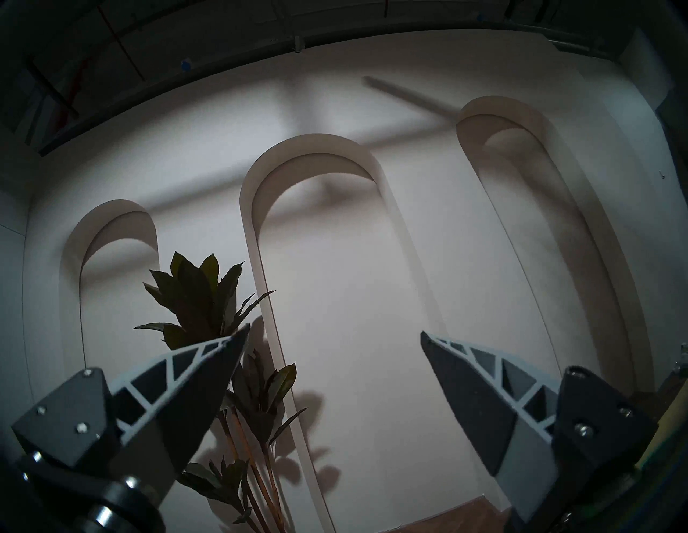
Input: Measured from the camera, is the surface at (x=332, y=450) farther than the surface at (x=243, y=417)?
Output: Yep.
Input: Measured from the camera, is the surface at (x=244, y=117) farther than the surface at (x=387, y=499)?
Output: Yep.
Input: Measured from the camera, is the surface at (x=394, y=66) farther than the surface at (x=298, y=11)?
Output: Nope.
Input: What's the distance from my viewpoint to the surface at (x=376, y=449)? Roughly is fine.
Output: 121 centimeters.
Input: Kindly provide the distance between the surface at (x=332, y=450) and the surface at (x=376, y=449). Roughly is fine.
Output: 22 centimeters.
Input: Can you measure the surface at (x=243, y=417) to the surface at (x=394, y=66)? Roughly is fine.
Output: 223 centimeters.
